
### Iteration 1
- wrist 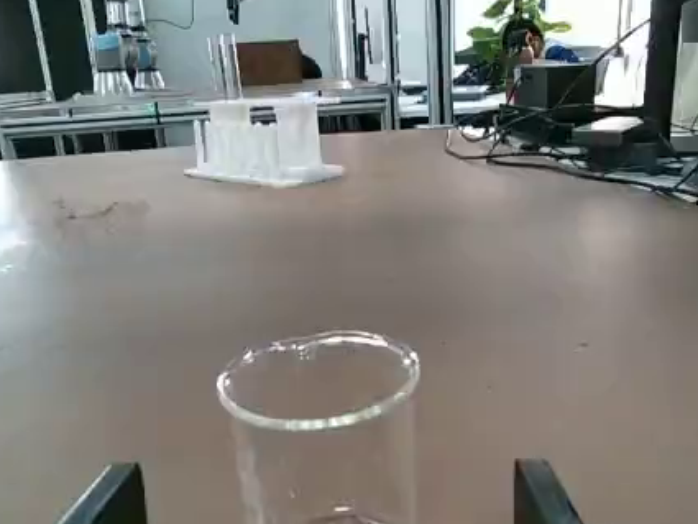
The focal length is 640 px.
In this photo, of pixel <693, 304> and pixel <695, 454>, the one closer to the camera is pixel <695, 454>.
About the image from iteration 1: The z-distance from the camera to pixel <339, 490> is 18.5 centimeters.
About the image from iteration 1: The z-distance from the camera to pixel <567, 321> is 31.6 centimeters.

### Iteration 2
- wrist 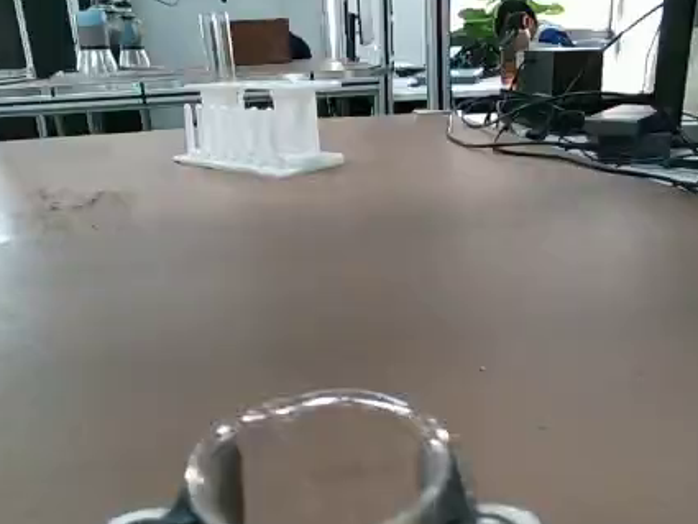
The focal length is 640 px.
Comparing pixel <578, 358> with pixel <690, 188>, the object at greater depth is pixel <690, 188>.

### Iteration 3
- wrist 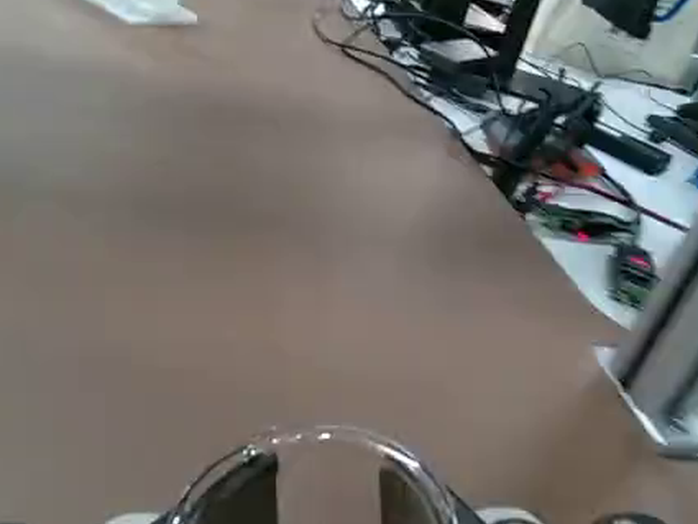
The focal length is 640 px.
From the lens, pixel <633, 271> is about 49.7 centimeters away.
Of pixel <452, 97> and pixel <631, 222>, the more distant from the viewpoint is pixel <452, 97>.
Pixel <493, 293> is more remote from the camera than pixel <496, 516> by 31.0 centimeters.

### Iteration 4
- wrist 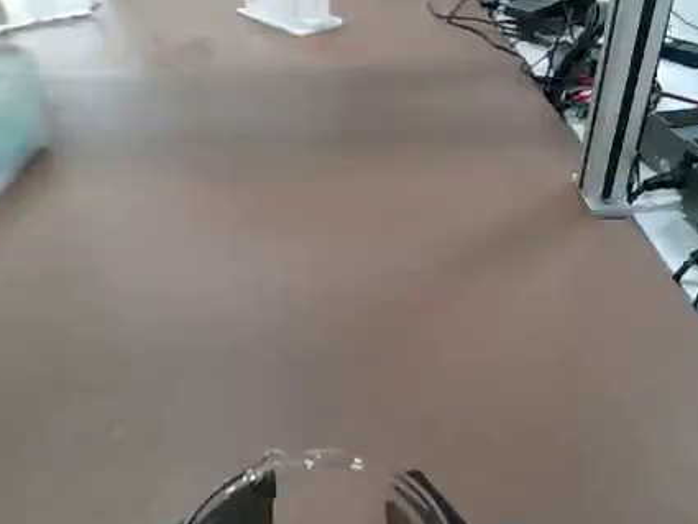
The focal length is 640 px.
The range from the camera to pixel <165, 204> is 66.2 centimeters.
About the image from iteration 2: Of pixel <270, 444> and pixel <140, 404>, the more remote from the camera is pixel <140, 404>.

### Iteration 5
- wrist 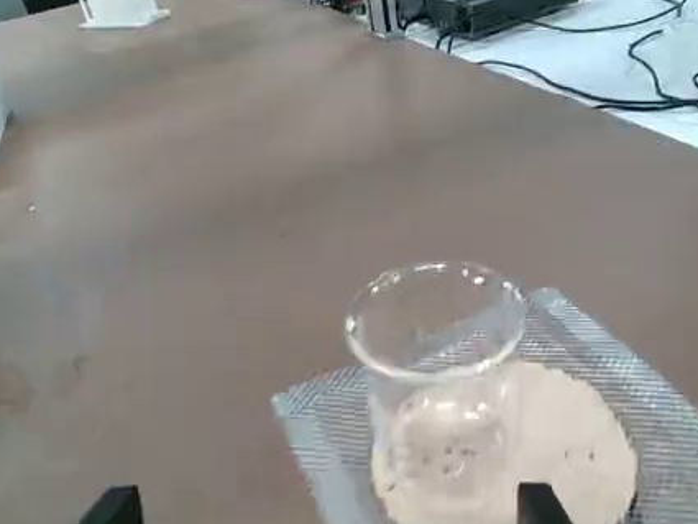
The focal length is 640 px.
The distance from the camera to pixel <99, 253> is 61.9 centimeters.
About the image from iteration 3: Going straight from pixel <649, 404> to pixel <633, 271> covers 18.9 centimeters.
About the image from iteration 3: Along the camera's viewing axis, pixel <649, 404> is 33.3 centimeters out.
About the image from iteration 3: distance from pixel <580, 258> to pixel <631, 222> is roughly 11.2 centimeters
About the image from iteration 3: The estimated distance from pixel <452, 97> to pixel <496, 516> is 75.8 centimeters.
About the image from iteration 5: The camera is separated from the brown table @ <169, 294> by 53.8 centimeters.
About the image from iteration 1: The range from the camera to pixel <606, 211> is 53.8 centimeters.
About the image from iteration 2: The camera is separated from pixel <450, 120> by 112.3 centimeters.
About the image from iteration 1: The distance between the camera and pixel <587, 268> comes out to 39.4 centimeters.
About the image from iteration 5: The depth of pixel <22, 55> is 143.9 centimeters.
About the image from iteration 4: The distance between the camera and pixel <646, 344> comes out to 46.5 centimeters.
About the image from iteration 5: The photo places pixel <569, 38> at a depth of 94.1 centimeters.
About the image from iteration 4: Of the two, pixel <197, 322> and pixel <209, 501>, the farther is pixel <197, 322>.
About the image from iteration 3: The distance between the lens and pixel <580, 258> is 52.2 centimeters.
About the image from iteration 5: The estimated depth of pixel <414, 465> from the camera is 22.0 centimeters.
